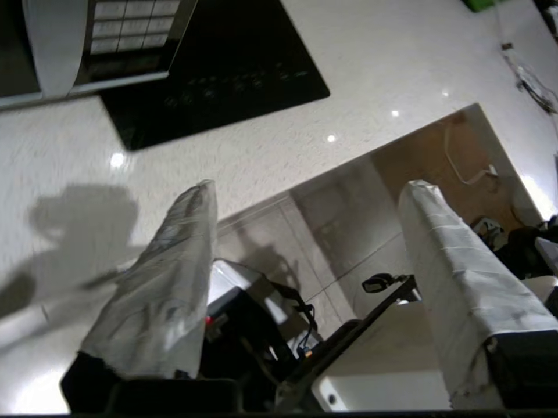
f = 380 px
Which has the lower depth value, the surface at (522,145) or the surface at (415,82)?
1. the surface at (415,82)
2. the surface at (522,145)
1. the surface at (415,82)

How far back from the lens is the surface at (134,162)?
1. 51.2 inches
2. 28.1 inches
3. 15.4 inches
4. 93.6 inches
3. 15.4 inches

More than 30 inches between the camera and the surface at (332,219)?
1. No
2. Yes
2. Yes

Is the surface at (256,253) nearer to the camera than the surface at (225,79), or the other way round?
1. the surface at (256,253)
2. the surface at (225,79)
2. the surface at (225,79)

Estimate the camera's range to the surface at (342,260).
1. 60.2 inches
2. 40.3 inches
1. 60.2 inches

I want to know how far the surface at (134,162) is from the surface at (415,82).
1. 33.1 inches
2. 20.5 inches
2. 20.5 inches

